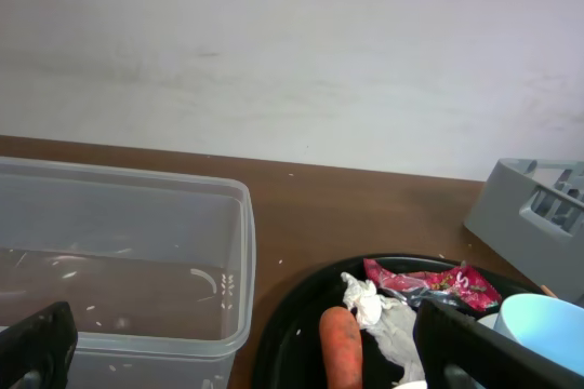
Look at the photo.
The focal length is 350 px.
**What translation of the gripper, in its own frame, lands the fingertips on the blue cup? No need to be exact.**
Right: 20 centimeters / down: 11 centimeters / forward: 11 centimeters.

